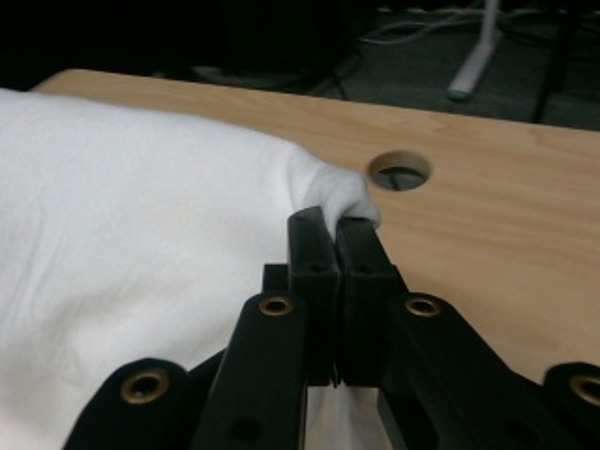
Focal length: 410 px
point (507, 40) or point (482, 195) in front:
point (482, 195)
3D distance between point (529, 257) and point (574, 357) (inches):
2.5
distance from camera to point (529, 257) (inches):
9.7
Euclidean point (482, 195)–point (507, 40) (inches):
69.0
point (574, 357) camera range (inches):
8.0
